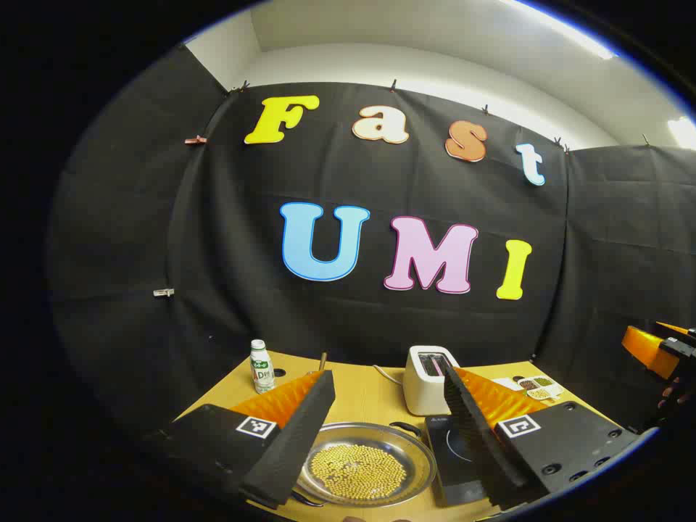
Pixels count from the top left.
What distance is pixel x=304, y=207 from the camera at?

Somewhere near 831mm.

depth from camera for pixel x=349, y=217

Approximately 826mm.

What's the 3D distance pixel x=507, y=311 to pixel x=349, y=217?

Estimated: 796mm.

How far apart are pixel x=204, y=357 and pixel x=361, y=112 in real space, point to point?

1357mm or so.

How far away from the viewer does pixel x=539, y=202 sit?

Close to 759mm.

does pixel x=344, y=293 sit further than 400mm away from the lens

Yes.

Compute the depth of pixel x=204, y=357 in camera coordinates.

797mm, roughly.

